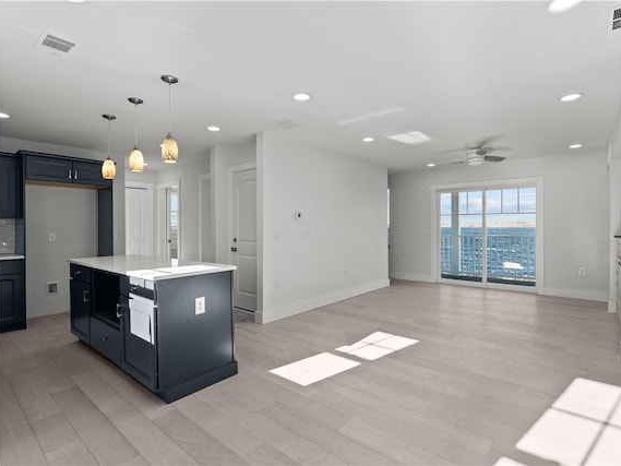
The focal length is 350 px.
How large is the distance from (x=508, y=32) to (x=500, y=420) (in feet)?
8.34

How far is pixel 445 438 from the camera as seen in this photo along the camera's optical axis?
84.7 inches

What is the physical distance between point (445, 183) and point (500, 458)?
6302mm

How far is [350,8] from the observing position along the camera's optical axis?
6.58ft

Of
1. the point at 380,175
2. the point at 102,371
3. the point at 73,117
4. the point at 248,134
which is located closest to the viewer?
the point at 102,371

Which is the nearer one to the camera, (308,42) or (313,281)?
(308,42)

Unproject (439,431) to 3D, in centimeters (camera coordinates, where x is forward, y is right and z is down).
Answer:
(222, 81, 125)

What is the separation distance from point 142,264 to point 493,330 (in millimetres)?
4042

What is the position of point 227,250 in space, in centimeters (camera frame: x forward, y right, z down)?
(548, -130, 27)

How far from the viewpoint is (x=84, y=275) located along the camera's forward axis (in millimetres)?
3614

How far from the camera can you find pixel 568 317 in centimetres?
487

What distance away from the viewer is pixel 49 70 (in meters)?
2.75

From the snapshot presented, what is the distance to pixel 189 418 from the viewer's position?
7.81 ft

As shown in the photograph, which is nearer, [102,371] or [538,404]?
[538,404]

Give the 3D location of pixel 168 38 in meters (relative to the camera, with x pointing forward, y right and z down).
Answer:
(2.31, -0.93, -1.28)

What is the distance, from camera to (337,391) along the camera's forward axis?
276 cm

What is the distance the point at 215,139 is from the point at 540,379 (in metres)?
4.59

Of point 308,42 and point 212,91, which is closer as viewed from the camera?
point 308,42

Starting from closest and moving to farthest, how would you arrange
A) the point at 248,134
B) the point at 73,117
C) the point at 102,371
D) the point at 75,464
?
1. the point at 75,464
2. the point at 102,371
3. the point at 73,117
4. the point at 248,134

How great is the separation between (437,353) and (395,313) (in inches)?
62.0

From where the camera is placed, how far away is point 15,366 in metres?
3.25

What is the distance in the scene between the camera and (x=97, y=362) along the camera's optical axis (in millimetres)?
3333

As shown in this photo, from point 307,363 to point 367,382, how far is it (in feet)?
2.09
